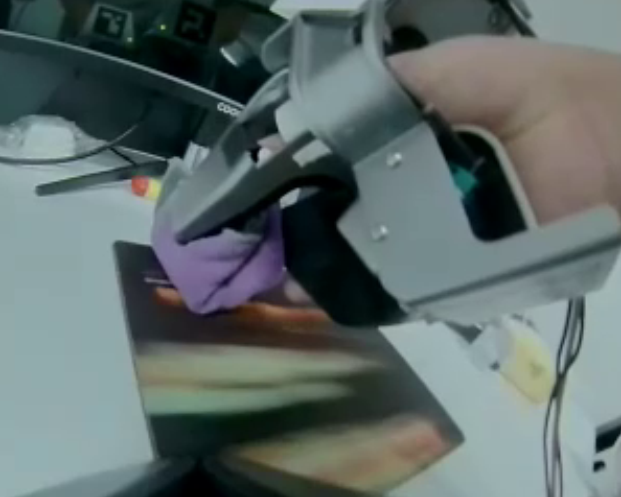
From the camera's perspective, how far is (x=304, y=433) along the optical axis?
144 millimetres

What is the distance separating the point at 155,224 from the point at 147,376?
102 millimetres

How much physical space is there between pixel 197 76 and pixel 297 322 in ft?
0.80

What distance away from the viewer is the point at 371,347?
0.881ft

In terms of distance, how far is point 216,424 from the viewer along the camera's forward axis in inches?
4.66

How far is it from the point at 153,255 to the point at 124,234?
0.04 meters

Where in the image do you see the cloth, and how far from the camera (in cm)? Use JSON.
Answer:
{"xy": [224, 266], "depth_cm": 16.8}

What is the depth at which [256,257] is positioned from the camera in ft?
0.56

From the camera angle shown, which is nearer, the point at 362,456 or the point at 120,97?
the point at 362,456

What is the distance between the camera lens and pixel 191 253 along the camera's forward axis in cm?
16.9

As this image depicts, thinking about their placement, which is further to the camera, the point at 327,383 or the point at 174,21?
the point at 174,21

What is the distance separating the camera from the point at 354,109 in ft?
0.31

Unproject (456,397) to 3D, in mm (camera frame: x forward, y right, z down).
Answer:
(291, 147, 133)

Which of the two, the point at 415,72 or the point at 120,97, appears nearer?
the point at 415,72

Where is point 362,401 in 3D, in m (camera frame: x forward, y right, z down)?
(0.196, 0.038, 0.095)

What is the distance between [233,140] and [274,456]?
0.14m

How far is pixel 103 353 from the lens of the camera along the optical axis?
0.12 metres

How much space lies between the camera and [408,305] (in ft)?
0.29
